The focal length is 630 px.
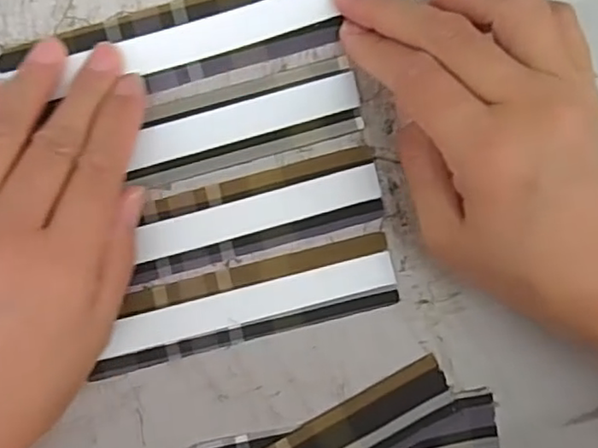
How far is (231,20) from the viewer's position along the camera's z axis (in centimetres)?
25.2

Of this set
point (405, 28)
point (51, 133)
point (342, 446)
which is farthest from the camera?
point (342, 446)

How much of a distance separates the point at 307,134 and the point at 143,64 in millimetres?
73

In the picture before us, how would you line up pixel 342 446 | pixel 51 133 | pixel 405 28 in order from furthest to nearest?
pixel 342 446
pixel 405 28
pixel 51 133

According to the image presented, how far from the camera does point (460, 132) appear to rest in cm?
22.9

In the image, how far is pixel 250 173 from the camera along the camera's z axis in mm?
265

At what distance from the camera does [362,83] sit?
26.9cm

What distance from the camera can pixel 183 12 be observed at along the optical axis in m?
0.250

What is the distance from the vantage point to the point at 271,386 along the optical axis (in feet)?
0.904

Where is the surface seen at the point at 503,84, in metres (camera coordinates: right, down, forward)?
(0.071, -0.049, 0.229)

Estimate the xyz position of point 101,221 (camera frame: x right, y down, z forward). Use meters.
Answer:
(-0.070, -0.001, 0.220)

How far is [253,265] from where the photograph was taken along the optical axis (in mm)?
271

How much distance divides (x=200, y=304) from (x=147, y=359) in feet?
0.106

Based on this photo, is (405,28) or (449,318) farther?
(449,318)

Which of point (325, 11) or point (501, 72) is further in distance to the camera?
point (325, 11)

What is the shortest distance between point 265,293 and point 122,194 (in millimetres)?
78

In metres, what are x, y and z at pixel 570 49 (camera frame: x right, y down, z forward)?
(0.097, -0.063, 0.240)

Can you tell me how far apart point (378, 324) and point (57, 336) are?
0.451 feet

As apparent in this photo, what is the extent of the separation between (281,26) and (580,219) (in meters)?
0.133

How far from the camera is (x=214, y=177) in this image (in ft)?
0.860

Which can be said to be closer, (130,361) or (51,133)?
(51,133)

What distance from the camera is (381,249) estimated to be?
280 millimetres

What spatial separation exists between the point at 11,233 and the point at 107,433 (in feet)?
0.354
